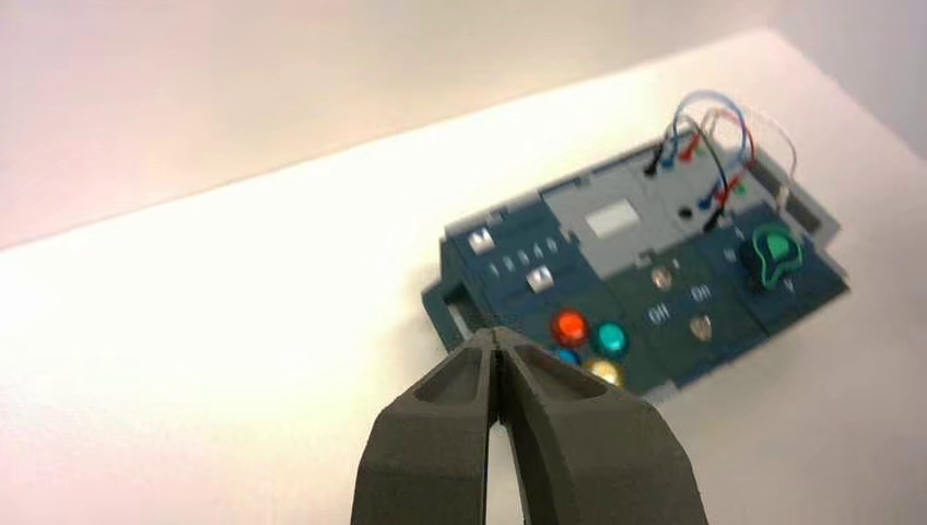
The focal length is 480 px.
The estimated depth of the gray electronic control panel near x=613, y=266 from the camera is 42 centimetres.
